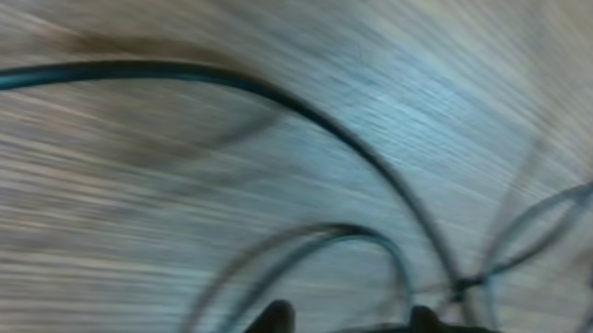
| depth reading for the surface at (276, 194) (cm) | 13.9 |
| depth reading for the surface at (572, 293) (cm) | 27.7 |
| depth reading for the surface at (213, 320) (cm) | 15.0 |
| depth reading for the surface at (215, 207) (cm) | 13.1 |
